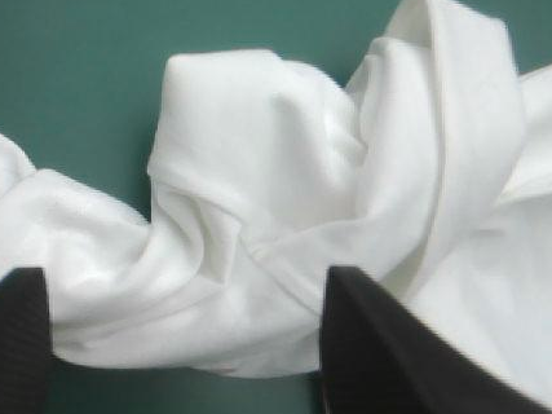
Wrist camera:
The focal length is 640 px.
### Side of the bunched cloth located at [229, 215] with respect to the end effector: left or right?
Pretty sure it's right.

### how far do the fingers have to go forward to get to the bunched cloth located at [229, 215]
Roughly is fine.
Approx. 7 cm.

